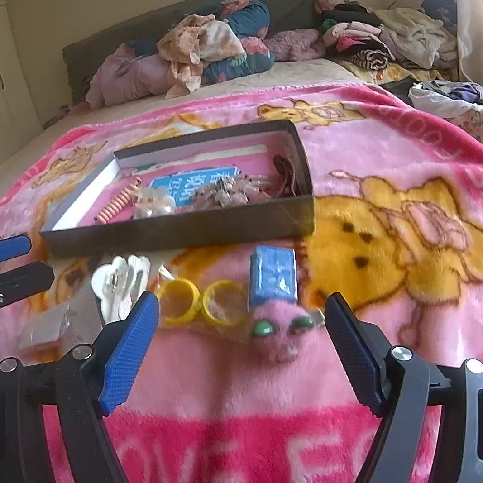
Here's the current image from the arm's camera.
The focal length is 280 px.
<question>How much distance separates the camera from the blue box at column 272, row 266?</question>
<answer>7.3 inches</answer>
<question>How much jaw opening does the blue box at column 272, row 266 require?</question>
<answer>1.2 inches</answer>
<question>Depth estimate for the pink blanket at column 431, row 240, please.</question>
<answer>8.1 inches</answer>
